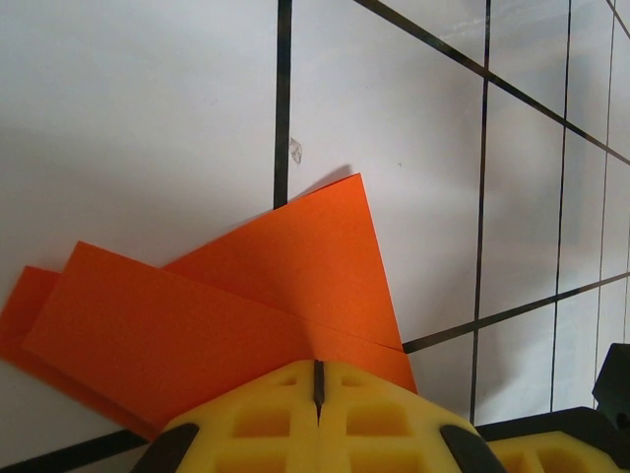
Measured point to point, the folded bright orange-red paper at <245, 297> and the spot at <109, 28> are 5 cm apart.
From the viewpoint of this photo, the folded bright orange-red paper at <245, 297> is 8 cm away.
Comparing the spot at <592, 339> with the spot at <109, 28>, the nearer to the camera is the spot at <109, 28>.
From the lens, the spot at <512, 330> is about 18 cm away.
The camera is separated from the spot at <487, 317> by 16 cm.
Taking depth into account, the spot at <487, 317> and the spot at <592, 339> are 18 cm apart.
For the spot at <55, 260> versus the spot at <502, 310>, closer to the camera is the spot at <55, 260>.
The spot at <304, 56> is at a depth of 9 cm.
